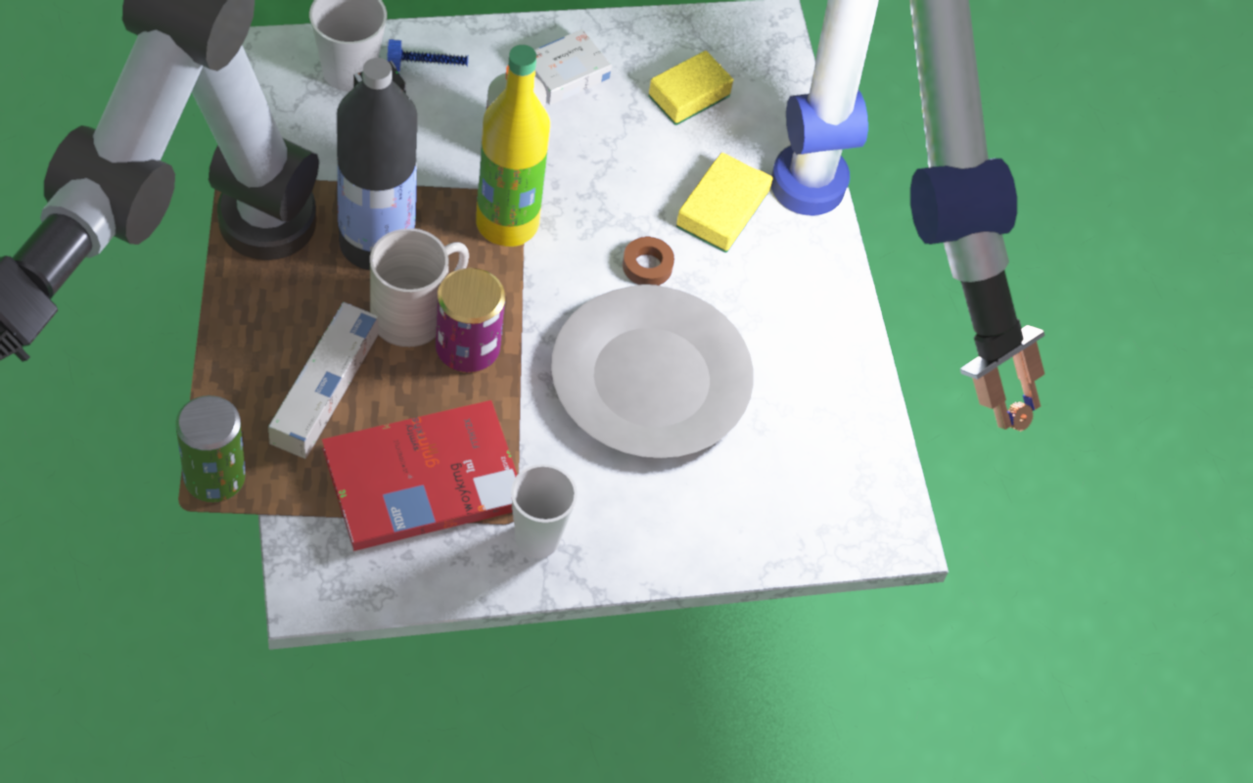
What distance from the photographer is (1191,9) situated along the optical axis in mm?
3882

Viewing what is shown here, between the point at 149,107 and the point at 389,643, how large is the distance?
3.927 ft

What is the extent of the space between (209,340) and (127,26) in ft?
1.548

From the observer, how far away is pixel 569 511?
2256mm

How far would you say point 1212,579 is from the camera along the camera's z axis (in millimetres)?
3263

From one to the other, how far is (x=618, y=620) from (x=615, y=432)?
2.512 feet

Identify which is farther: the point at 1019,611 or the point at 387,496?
the point at 1019,611

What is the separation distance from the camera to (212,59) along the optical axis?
6.759 ft

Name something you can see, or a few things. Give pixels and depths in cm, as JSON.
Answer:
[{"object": "mug", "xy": [409, 270], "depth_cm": 247.7}, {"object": "cup", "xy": [347, 36], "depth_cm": 266.0}]

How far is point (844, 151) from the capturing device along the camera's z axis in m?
3.629

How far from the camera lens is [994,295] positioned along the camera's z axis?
2.009 m

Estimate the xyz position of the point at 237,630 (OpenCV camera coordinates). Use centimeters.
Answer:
(-55.2, 34.0, 305.8)

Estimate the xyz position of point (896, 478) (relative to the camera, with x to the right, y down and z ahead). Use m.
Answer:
(0.305, 0.098, 2.438)

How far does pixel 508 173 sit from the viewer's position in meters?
2.430

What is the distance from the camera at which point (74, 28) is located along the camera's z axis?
3.600 metres

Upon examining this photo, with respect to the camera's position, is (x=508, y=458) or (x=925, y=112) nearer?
(x=925, y=112)

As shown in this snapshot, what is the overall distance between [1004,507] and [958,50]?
55.59 inches
